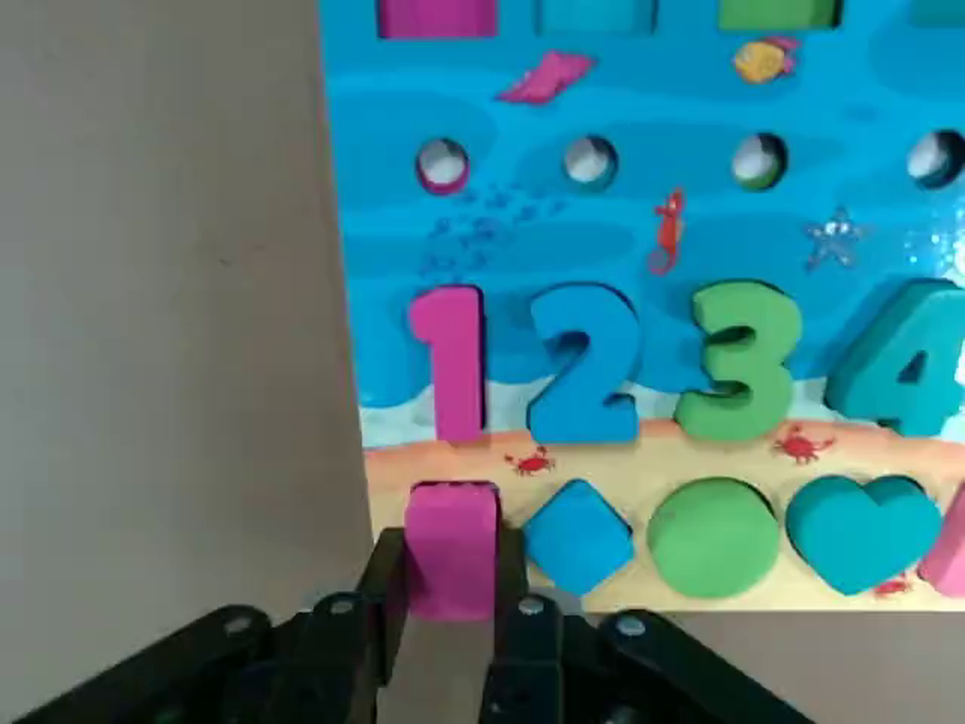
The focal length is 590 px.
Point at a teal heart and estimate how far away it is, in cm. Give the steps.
Pixel: (860, 534)
Endpoints: (806, 560), (917, 486)
Size in the image = sqrt((917 - 806)^2 + (560 - 486)^2) = 133 px
Real size: about 3.3 cm
Distance from the camera = focal length * real size / size in the image = 590 * 3.3 / 133 = 14.6 cm
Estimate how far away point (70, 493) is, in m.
0.166
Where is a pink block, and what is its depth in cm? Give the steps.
Pixel: (450, 516)
Endpoints: (452, 483), (452, 620)
Size in the image = 620 - 483 = 137 px
Real size: about 3.4 cm
Distance from the camera = focal length * real size / size in the image = 590 * 3.4 / 137 = 14.6 cm
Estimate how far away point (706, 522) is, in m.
0.149
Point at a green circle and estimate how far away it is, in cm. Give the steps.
Pixel: (712, 534)
Endpoints: (660, 570), (768, 505)
Size in the image = sqrt((768 - 660)^2 + (570 - 505)^2) = 126 px
Real size: about 3.2 cm
Distance from the camera = focal length * real size / size in the image = 590 * 3.2 / 126 = 15.0 cm
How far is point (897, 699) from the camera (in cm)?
18.0
